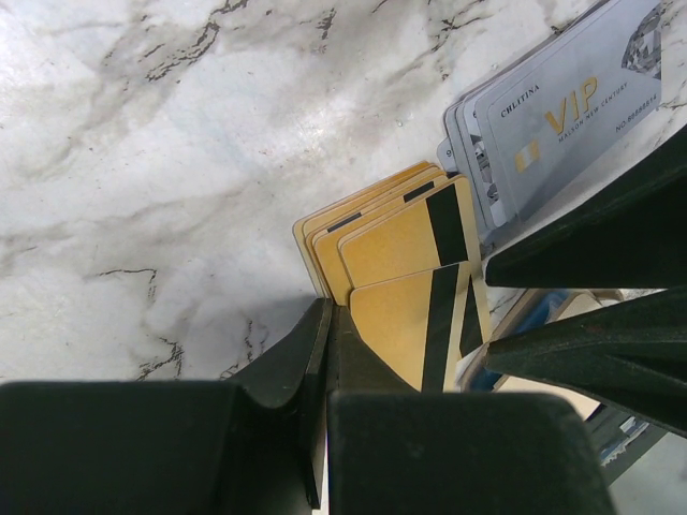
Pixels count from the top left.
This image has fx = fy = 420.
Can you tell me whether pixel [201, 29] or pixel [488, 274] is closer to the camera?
pixel [201, 29]

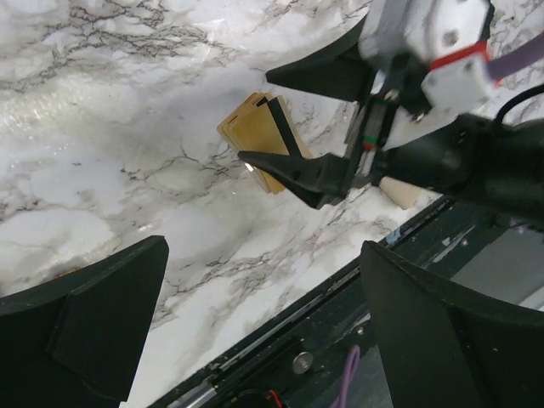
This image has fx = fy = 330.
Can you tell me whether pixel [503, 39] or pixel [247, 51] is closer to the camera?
pixel [247, 51]

